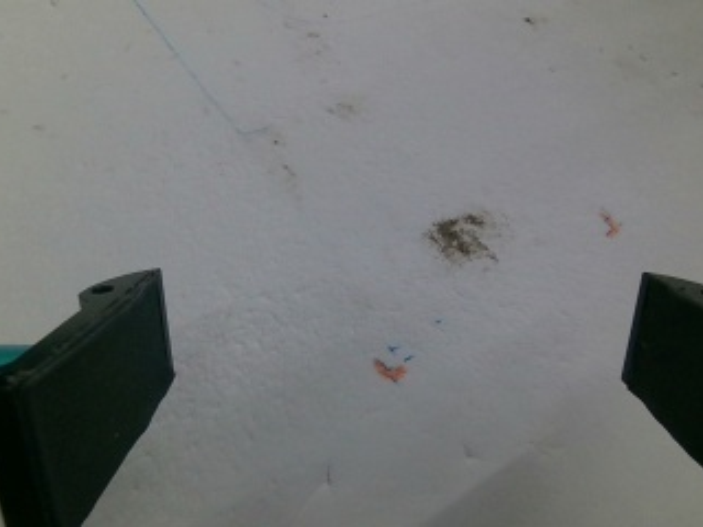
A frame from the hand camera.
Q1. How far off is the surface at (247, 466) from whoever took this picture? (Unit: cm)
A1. Close to 11.6 cm.

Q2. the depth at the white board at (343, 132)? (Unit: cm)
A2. Close to 18.8 cm.

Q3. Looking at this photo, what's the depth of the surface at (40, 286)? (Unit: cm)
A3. I'd say 13.8 cm.

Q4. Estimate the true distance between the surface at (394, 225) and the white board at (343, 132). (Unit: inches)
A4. That's roughly 1.9 in.

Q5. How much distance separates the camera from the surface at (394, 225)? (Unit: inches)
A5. Approximately 6.4 in.

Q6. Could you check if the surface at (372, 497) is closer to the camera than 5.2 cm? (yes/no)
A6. no

